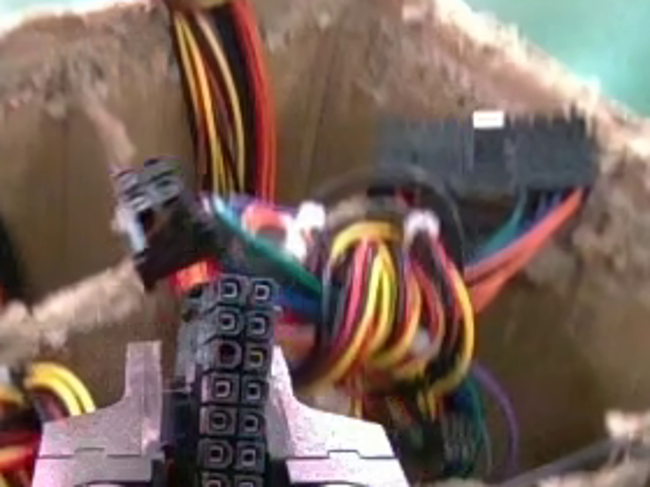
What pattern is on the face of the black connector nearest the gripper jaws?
Two columns of small pin sockets
What's the z-distance of the black multi-pin connector at (228,441) from the camera? Reply in plain English.
Its depth is about 5.0 inches.
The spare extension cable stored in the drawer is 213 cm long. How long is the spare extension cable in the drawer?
The spare extension cable is 213 cm long.
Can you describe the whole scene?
Bundles of multicolored wires with black plastic connectors lie against worn brown material that looks like torn cardboard. Pale gripper jaws reach in from the bottom, on either side of a black multi-pin connector. A patch of teal shows in the upper corners.
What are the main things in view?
Bundled colored wires, black connectors, gripper jaws, cardboard
